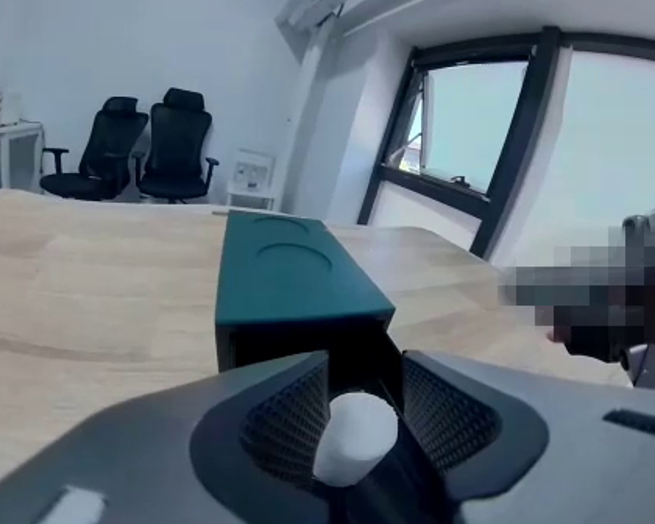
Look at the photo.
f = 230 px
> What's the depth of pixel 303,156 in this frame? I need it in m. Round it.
2.2 metres
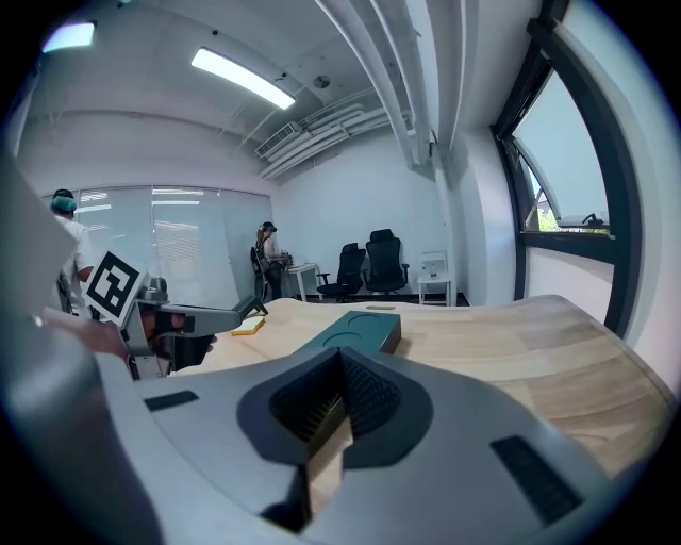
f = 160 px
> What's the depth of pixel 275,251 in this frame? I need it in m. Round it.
2.6 metres
